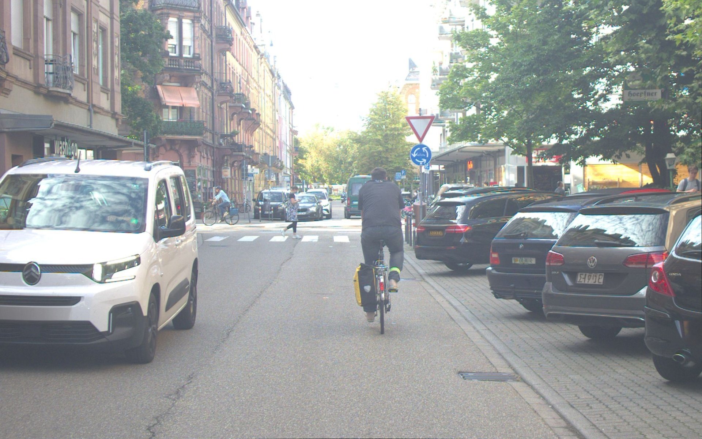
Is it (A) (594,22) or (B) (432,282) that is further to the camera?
(A) (594,22)

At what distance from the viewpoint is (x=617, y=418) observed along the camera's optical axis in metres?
8.69

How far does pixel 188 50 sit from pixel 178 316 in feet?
188

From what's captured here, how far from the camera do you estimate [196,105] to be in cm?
6915

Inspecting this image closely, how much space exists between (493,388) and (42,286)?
3791mm

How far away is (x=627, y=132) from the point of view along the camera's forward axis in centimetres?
3173

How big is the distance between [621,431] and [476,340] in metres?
5.08

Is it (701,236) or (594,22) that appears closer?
(701,236)

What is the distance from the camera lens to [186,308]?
12438 millimetres

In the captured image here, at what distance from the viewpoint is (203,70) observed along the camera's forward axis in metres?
68.2

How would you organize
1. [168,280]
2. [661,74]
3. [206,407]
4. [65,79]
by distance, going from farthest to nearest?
1. [65,79]
2. [661,74]
3. [168,280]
4. [206,407]

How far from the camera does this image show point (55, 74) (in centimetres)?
3389

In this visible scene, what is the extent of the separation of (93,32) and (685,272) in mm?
33090

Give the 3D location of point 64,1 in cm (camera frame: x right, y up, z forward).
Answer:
(-826, 617, 3648)

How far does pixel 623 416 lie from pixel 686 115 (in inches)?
986

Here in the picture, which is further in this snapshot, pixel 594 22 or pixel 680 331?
pixel 594 22

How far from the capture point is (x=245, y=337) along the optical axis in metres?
13.2

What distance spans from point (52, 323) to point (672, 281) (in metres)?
4.95

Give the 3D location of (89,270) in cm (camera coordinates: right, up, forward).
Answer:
(-213, -46, 1033)

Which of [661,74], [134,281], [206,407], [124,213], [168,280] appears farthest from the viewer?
[661,74]

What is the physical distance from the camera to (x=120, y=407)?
29.1 feet

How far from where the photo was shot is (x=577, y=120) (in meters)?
32.0

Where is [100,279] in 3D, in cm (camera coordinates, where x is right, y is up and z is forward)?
(-207, -54, 1045)
